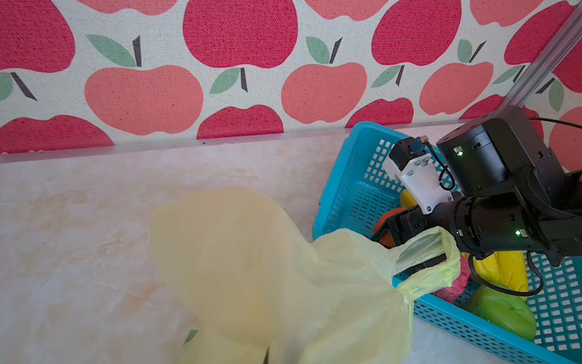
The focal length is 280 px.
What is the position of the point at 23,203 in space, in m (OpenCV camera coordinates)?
(-0.404, 0.031, 0.419)

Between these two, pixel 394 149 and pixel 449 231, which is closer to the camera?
pixel 449 231

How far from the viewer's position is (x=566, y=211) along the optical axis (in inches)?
9.01

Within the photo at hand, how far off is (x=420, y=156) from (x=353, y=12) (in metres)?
0.285

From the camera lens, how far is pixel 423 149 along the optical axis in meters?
0.380

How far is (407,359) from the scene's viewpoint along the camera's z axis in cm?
37.2

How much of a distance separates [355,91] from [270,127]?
196mm

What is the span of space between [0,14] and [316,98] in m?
0.492

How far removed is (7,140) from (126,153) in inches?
7.59

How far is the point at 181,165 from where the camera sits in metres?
0.512

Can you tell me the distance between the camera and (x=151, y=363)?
32.1 centimetres

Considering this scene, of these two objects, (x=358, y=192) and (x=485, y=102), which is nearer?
(x=358, y=192)

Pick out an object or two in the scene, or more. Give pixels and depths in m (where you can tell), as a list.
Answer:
- orange fruit (396,214)
- teal basket (521,344): 0.302 m

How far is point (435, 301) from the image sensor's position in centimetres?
32.2

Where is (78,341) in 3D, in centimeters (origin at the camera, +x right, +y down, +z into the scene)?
(-25.1, 17.6, 32.4)

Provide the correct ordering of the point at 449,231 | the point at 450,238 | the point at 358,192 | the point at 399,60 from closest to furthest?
the point at 450,238
the point at 449,231
the point at 358,192
the point at 399,60

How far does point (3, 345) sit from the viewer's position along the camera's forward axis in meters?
0.310

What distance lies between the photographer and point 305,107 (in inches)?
24.05
